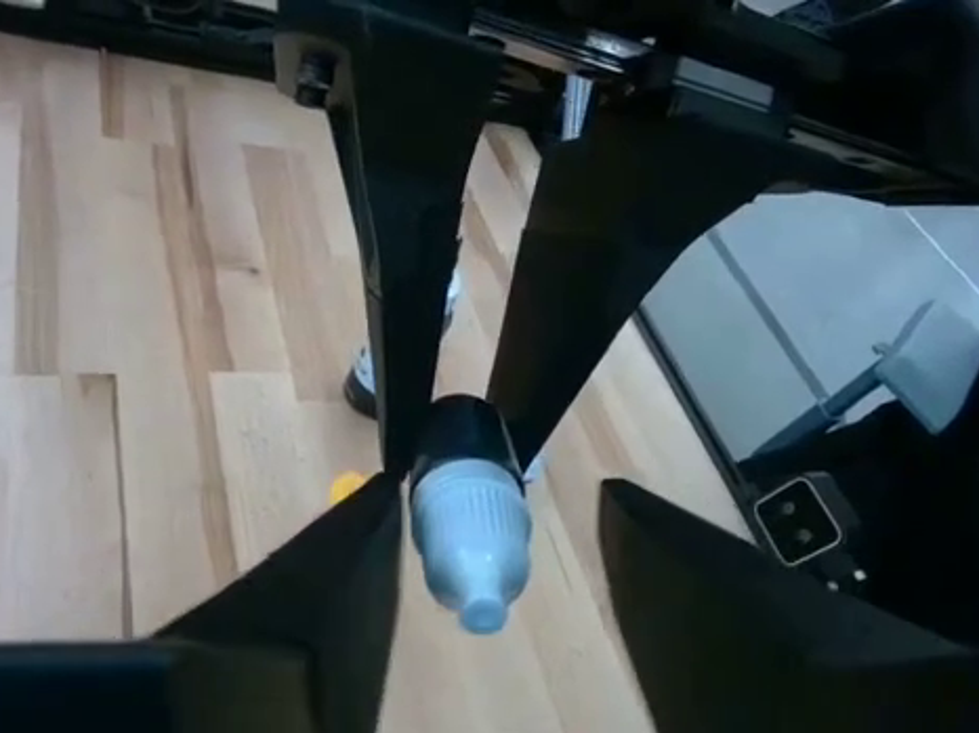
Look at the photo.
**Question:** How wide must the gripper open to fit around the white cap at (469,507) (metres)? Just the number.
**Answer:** 0.015

